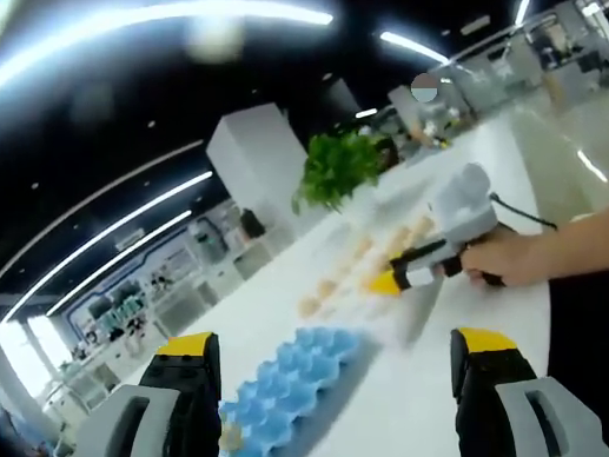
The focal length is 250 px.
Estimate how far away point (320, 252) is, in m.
0.87
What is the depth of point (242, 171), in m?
3.54
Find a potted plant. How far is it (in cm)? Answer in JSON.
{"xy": [341, 166], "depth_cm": 80.1}
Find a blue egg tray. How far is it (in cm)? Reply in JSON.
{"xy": [308, 364], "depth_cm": 28.0}
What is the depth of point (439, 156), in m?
1.26
